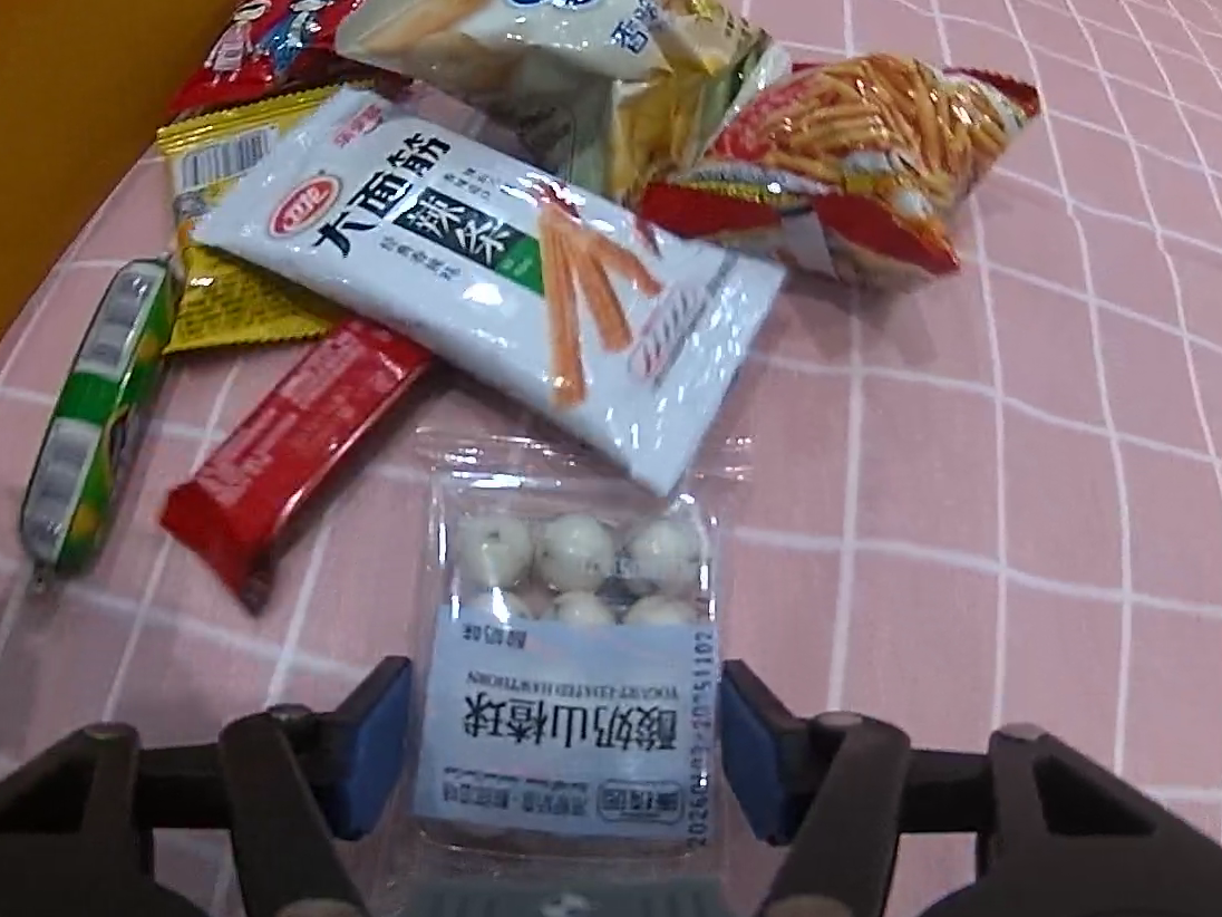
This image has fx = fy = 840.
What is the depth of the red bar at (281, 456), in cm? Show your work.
Physical size ≈ 6.7 cm
Edges: (204, 564), (377, 324)
Size in the image = sqrt((377 - 204)^2 + (564 - 324)^2) = 296 px
Distance from the camera = focal length * physical size / size in the image = 840 * 6.7 / 296 = 19.0 cm
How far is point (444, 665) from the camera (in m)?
0.139
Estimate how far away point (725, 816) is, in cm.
14.0
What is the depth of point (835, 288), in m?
0.208
